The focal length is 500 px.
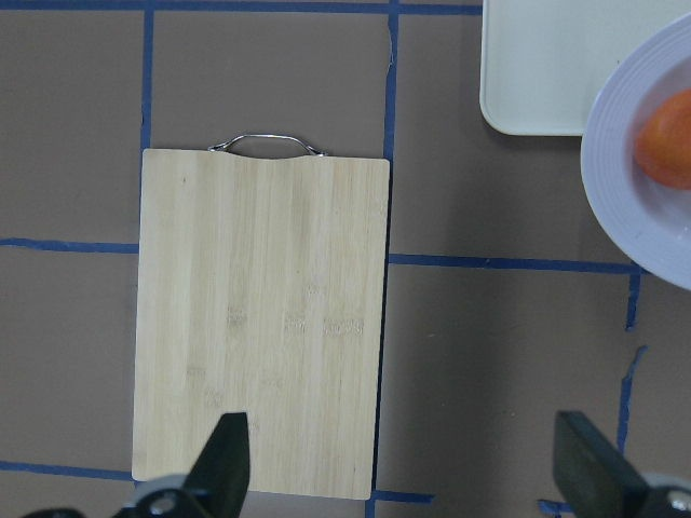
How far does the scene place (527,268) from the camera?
482mm

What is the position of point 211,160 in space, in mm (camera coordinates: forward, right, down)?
(488, -134, -98)

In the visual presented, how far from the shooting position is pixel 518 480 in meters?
0.492

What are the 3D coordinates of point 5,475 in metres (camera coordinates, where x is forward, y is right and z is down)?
(0.530, -0.365, 0.229)

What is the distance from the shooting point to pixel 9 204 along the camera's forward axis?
0.514m

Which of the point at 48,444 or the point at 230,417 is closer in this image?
the point at 230,417

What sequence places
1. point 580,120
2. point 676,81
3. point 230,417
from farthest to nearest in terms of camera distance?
point 580,120, point 676,81, point 230,417

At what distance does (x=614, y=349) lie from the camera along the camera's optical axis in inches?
18.79

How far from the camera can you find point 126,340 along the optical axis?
20.18 inches

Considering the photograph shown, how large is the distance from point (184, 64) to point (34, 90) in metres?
0.159

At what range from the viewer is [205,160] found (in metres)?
0.488

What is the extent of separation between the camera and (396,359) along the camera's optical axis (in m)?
0.495

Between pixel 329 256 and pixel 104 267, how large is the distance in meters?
0.233

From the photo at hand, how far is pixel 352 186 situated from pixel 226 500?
38.1cm

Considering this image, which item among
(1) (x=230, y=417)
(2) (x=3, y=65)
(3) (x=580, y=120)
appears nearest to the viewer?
(1) (x=230, y=417)

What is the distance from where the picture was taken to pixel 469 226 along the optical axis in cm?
48.4

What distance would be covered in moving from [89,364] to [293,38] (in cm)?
38.9

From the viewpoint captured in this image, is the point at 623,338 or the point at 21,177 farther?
the point at 21,177

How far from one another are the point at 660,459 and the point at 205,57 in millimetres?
590

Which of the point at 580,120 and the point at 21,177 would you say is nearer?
the point at 580,120

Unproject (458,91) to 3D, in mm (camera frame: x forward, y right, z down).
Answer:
(479, 105, -163)

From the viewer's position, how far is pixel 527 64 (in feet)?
1.545

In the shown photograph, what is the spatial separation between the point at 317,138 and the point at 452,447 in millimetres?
332
